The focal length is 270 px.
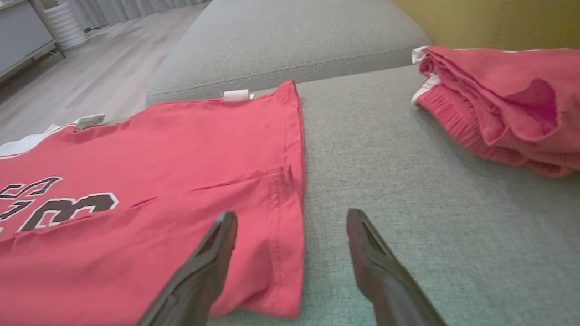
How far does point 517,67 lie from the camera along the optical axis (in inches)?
7.57

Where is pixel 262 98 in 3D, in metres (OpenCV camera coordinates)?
(-0.029, -0.065, 0.289)

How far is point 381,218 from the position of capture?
0.512 feet

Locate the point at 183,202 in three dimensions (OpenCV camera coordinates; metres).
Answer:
(-0.067, 0.025, 0.169)

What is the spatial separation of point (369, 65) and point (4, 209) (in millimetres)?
494

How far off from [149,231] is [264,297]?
82 mm

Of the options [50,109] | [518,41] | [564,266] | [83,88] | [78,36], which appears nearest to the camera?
[564,266]

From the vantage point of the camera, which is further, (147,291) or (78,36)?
(78,36)

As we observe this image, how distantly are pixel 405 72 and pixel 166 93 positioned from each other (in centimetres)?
39.8

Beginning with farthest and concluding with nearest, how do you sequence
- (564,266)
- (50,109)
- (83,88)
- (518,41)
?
(83,88), (50,109), (518,41), (564,266)

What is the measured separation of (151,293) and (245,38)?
1.694 feet

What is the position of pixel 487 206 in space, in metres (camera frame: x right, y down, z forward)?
(0.113, 0.025, 0.153)

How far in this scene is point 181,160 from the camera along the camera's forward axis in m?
0.228

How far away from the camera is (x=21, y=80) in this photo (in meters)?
2.251

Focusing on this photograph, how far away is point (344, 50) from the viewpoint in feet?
1.571

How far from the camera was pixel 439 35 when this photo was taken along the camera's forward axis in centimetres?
53.4

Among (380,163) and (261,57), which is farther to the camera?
(261,57)

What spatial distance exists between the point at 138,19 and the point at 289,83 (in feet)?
12.446

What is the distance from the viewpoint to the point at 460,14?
47.1cm

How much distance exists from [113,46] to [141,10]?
1141 mm

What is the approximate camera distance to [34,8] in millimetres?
2244

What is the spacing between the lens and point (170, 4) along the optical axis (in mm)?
3279

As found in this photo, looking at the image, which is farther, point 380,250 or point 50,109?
point 50,109
